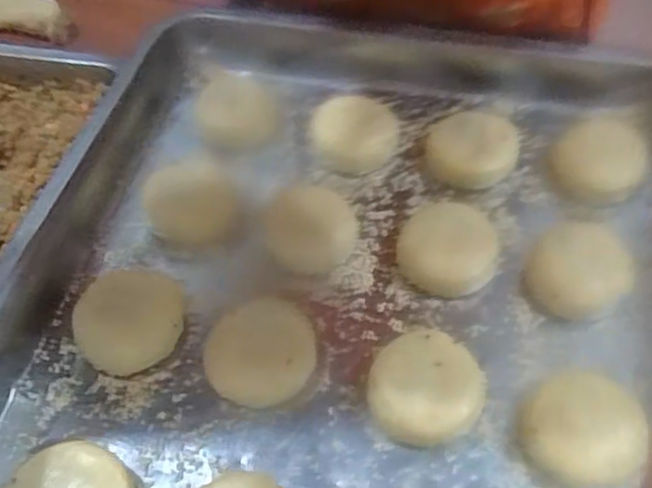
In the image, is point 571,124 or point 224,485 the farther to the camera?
point 571,124

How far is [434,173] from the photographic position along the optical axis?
45.9cm

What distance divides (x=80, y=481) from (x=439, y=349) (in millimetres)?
190

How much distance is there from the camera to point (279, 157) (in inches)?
18.58

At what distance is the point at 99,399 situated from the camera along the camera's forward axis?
0.363 m

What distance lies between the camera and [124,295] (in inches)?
14.69

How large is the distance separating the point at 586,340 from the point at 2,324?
0.323 m

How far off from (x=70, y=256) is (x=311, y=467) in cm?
19.1

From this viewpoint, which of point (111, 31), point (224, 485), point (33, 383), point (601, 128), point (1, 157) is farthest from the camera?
point (111, 31)

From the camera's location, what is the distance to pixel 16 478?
12.59 inches

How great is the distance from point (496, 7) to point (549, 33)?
0.194 feet

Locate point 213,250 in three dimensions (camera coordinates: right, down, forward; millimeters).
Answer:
(-73, 5, 431)

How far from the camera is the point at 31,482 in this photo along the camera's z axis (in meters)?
0.319

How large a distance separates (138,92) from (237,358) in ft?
0.736

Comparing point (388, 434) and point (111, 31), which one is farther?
point (111, 31)

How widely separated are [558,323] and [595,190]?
0.111 meters

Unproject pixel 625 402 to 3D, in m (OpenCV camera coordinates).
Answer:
(0.152, 0.080, 0.337)

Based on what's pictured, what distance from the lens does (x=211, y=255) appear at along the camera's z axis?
42.8cm

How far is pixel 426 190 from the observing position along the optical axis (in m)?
0.458

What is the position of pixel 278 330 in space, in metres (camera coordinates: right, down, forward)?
(-0.027, 0.048, 0.370)

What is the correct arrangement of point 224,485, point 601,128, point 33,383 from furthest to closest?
point 601,128, point 33,383, point 224,485

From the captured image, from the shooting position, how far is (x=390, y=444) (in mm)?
348

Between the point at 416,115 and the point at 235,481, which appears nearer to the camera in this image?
the point at 235,481
